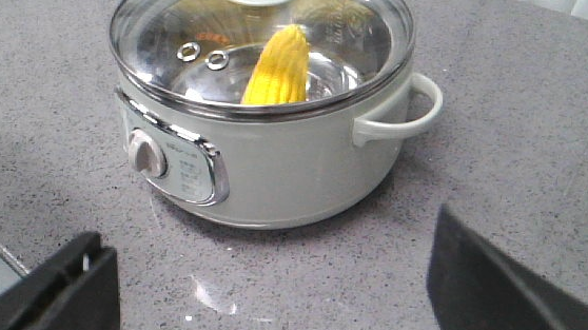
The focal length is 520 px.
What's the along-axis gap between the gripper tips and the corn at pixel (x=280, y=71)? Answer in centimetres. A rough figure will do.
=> 33 centimetres
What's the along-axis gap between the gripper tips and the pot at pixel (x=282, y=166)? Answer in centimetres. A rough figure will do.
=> 23 centimetres
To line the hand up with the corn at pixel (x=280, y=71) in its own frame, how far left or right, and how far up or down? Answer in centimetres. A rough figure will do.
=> right by 1 centimetre, down by 4 centimetres
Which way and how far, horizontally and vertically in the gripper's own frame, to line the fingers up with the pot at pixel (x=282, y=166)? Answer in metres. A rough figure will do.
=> right by 0.01 metres and down by 0.08 metres
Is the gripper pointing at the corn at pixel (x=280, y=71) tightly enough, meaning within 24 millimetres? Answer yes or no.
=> no
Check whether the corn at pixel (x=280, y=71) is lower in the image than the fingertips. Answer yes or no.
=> no
